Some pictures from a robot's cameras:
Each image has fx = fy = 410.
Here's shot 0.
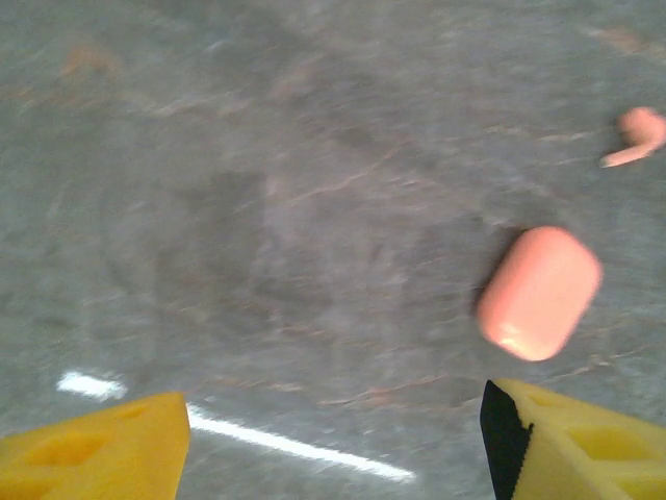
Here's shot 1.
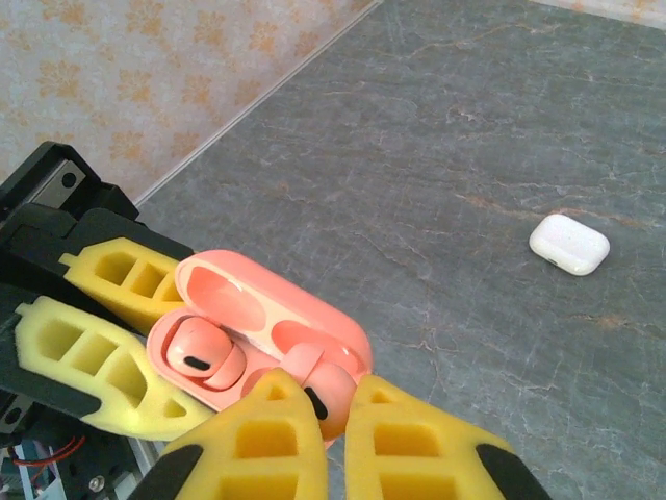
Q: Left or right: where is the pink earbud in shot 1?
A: left
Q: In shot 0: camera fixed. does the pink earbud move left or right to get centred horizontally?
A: left
